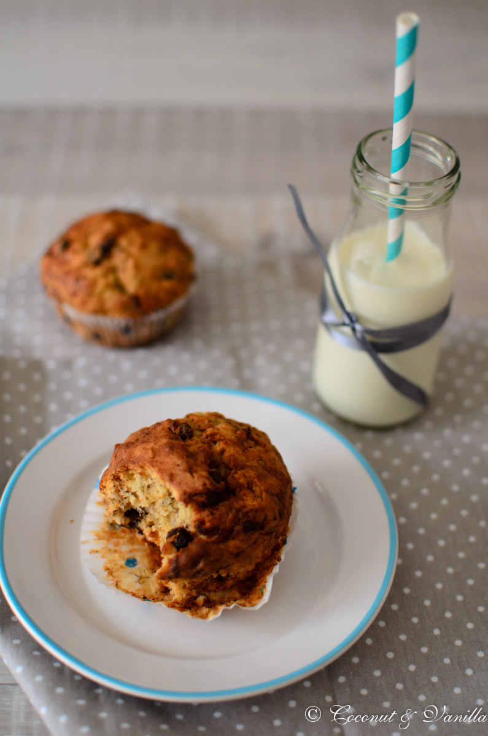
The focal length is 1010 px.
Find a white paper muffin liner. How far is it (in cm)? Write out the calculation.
Location: (98, 560)
Opposite edges: (80, 538), (278, 566)
Size in the image = sqrt((278 - 80)**2 + (566 - 538)**2) = 200 px
Actual size ~ 8.8 cm
Distance = focal length * actual size / size in the image = 1010 * 8.8 / 200 = 44.4 cm
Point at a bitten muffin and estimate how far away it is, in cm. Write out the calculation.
Location: (195, 514)
Opposite edges: (163, 602), (228, 419)
Size in the image = sqrt((228 - 163)**2 + (602 - 419)**2) = 194 px
Actual size ~ 8.0 cm
Distance = focal length * actual size / size in the image = 1010 * 8.0 / 194 = 41.6 cm
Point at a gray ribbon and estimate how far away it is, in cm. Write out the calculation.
Location: (370, 334)
Opposite edges: (288, 186), (428, 400)
Size in the image = sqrt((428 - 288)**2 + (400 - 186)**2) = 256 px
Actual size ~ 12.6 cm
Distance = focal length * actual size / size in the image = 1010 * 12.6 / 256 = 49.7 cm
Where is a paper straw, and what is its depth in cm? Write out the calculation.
Location: (402, 122)
Opposite edges: (391, 260), (408, 12)
Size in the image = sqrt((408 - 391)**2 + (260 - 12)**2) = 249 px
Actual size ~ 10.5 cm
Distance = focal length * actual size / size in the image = 1010 * 10.5 / 249 = 42.6 cm
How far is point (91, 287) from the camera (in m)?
0.55
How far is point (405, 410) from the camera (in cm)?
52.8
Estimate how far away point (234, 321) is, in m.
0.60
